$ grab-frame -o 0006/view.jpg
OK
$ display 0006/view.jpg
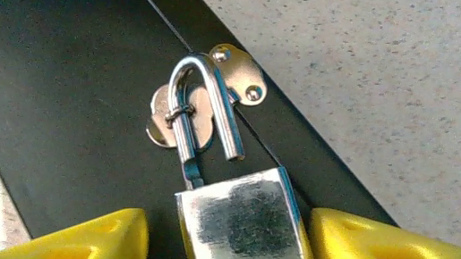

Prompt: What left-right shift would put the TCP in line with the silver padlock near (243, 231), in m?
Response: 0.004 to the right

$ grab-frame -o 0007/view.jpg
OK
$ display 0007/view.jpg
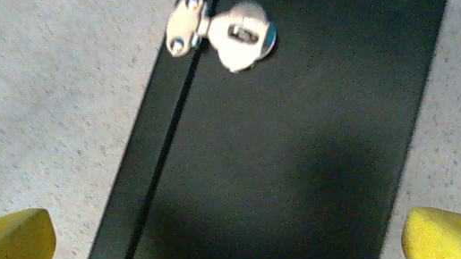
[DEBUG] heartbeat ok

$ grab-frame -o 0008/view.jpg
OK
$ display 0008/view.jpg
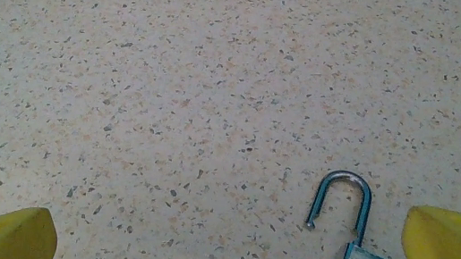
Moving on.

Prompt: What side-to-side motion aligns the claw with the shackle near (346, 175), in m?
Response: 0.059 to the right

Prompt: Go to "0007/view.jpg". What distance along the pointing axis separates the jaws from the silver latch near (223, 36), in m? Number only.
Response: 0.047

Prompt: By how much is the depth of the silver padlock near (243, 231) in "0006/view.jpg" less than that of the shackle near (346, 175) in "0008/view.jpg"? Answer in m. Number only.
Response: 0.086

